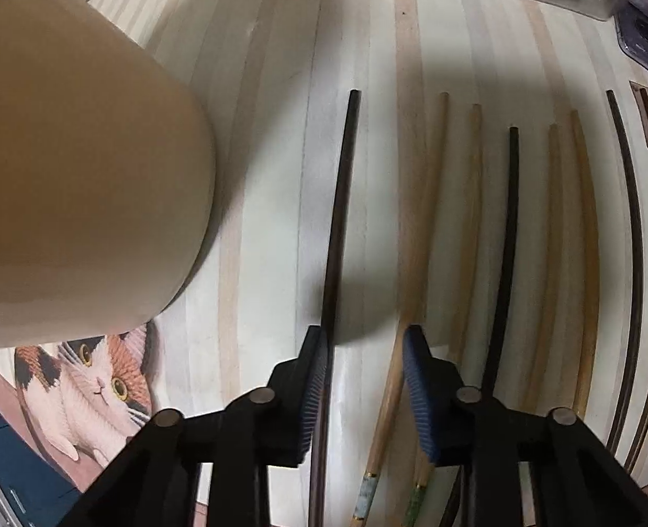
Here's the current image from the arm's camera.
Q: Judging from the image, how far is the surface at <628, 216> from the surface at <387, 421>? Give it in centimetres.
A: Roughly 17.3 centimetres
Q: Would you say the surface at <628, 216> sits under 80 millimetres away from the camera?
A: No
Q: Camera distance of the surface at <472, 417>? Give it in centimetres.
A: Roughly 6.7 centimetres
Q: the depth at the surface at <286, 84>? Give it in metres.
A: Roughly 0.159 metres
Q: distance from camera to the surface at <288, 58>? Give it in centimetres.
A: Roughly 15.9 centimetres
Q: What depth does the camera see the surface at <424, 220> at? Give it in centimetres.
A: Roughly 13.7 centimetres
